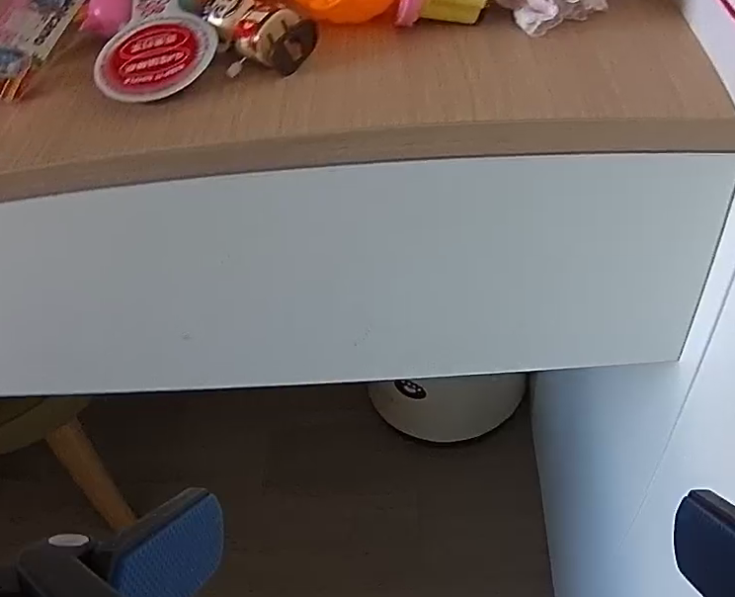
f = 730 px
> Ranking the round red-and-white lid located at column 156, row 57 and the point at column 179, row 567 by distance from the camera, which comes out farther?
The round red-and-white lid located at column 156, row 57 is deeper.
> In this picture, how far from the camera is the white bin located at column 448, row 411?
It's roughly 1026mm from the lens.
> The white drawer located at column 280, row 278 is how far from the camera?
It's roughly 370mm from the lens.
